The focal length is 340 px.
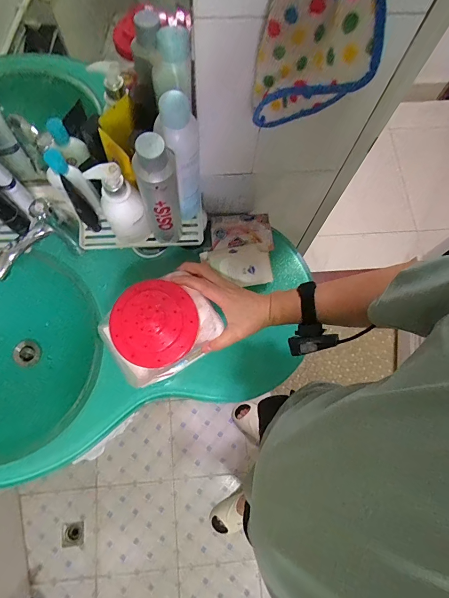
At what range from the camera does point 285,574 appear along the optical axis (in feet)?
0.965

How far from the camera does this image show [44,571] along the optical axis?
114.2 centimetres

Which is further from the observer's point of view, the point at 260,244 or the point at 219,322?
the point at 260,244

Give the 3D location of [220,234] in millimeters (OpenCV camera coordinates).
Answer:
(-9, -128, 679)

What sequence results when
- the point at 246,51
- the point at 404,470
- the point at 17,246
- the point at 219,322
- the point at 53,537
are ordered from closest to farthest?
the point at 404,470 → the point at 246,51 → the point at 219,322 → the point at 17,246 → the point at 53,537

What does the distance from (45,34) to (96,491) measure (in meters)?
1.782

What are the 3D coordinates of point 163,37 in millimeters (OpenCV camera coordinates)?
(-73, -308, 408)

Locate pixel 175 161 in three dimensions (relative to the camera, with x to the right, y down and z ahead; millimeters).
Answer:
(-63, -178, 444)

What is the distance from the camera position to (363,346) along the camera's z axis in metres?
0.633

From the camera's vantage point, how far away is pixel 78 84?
2.595 ft

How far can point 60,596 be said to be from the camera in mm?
1119

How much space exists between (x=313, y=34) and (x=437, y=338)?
0.995 feet

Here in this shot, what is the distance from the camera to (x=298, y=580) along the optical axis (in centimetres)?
27.4

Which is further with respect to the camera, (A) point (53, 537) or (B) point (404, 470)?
(A) point (53, 537)

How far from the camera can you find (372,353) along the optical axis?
24.86 inches

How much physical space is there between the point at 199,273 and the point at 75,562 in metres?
1.269

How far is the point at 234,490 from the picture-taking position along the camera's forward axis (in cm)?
125.1

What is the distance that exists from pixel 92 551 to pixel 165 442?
1.458ft

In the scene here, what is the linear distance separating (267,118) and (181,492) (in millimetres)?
1279

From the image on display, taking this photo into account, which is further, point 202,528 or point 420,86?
point 420,86

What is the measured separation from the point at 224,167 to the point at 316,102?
21.5cm

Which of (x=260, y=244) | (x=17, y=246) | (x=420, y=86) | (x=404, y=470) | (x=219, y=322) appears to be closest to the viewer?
(x=404, y=470)

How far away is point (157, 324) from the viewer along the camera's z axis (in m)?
0.442
